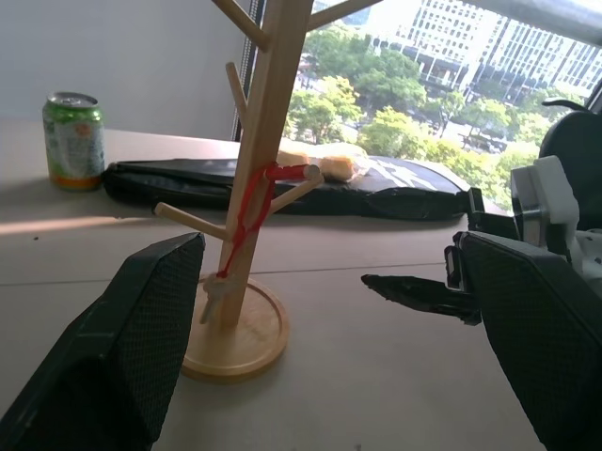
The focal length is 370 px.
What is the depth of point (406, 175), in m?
0.697
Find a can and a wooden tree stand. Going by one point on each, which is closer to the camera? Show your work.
Can: pixel (71, 115), depth ≈ 41.2 cm
Wooden tree stand: pixel (243, 337), depth ≈ 30.6 cm
Comparison: 30.6 < 41.2
Closer to the camera: wooden tree stand
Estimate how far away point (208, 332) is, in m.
0.303
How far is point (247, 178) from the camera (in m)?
0.232
